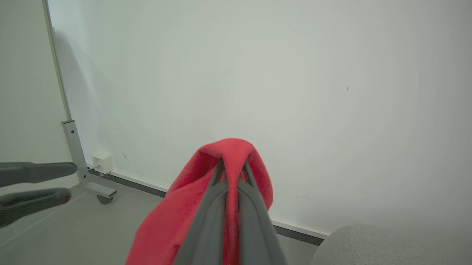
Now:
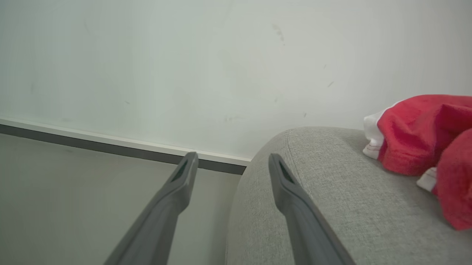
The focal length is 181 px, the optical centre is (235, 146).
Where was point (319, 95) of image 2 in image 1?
[378, 185]
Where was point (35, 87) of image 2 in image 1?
[174, 171]
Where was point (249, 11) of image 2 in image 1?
[316, 134]
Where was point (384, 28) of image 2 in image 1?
[427, 139]
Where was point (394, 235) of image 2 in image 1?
out of view
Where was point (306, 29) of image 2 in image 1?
[360, 143]
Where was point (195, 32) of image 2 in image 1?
[279, 146]
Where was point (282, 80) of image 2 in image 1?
[344, 174]
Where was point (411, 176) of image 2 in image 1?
out of view
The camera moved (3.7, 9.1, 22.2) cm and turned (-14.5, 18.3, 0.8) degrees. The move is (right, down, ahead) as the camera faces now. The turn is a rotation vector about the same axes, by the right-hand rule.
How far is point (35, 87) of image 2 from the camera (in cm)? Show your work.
Match in image 1: (174, 171)
Lens distortion: too large to triangulate
Depth by eye ≈ 47.5 cm
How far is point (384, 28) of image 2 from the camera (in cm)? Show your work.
Match in image 1: (427, 139)
Lens distortion: too large to triangulate
Depth by eye ≈ 36.8 cm
